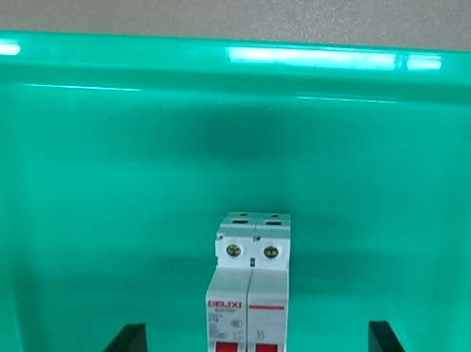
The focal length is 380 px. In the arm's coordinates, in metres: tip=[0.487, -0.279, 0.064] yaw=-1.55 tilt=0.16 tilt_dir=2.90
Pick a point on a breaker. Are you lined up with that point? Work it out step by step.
Breaker: pixel (249, 300)
Spot straight below the gripper: (258, 325)
Gap right in the picture ≈ -0.004 m
Gap up in the picture ≈ 0.012 m
Picture right, in the arm's axes = (cos(yaw), sin(yaw)) = (cos(-1.55), sin(-1.55)) = (0.021, -1.000)
Picture up, in the arm's axes = (-sin(yaw), cos(yaw)) = (1.000, 0.021)
Move = gap right × picture right + gap up × picture up = -0.004 × (0.021, -1.000) + 0.012 × (1.000, 0.021) = (0.012, 0.004) m
Target = tip + move = (0.487, -0.279) + (0.012, 0.004) = (0.499, -0.275) m
Length of the move = √(0.012² + 0.004²) = 0.013 m
Lined up (within 0.02 m)? 0.013 < 0.02, so yes
